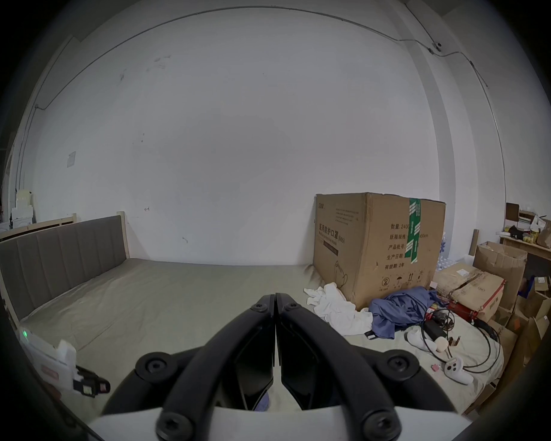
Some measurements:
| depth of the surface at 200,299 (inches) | 26.6 |
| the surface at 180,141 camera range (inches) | 40.1 |
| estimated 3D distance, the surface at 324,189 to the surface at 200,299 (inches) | 39.4 |
